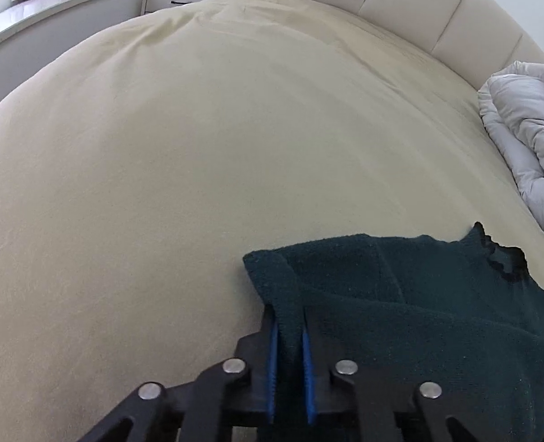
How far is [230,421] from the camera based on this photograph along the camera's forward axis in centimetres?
6.0

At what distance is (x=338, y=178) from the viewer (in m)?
0.196

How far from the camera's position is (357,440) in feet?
0.148

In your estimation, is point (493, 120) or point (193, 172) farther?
point (493, 120)

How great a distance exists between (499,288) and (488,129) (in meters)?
0.727

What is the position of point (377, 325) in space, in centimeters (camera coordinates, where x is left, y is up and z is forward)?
(-5.1, -5.0, 11.8)

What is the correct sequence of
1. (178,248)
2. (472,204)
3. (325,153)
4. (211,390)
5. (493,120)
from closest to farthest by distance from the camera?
(211,390), (178,248), (325,153), (472,204), (493,120)

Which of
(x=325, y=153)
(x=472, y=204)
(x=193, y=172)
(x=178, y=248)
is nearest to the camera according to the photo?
(x=178, y=248)

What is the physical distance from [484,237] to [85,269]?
12.36 inches

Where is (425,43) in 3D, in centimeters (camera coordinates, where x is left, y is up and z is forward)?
(-80.0, 98.1, 108.9)

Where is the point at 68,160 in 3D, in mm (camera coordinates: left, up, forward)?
(127, 40, 135)

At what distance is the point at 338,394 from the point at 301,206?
118 mm

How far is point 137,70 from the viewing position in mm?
210

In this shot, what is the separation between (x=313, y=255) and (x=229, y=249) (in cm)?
4.2

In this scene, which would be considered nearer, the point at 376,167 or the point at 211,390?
the point at 211,390

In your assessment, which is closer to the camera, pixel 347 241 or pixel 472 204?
pixel 347 241

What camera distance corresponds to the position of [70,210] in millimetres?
118

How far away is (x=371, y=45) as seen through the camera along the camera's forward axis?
0.652 metres

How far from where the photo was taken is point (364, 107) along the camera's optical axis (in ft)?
0.979

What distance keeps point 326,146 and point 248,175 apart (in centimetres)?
8.2

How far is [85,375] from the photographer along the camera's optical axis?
79 mm

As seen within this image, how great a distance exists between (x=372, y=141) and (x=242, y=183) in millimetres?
153

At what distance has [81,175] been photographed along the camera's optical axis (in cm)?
13.2
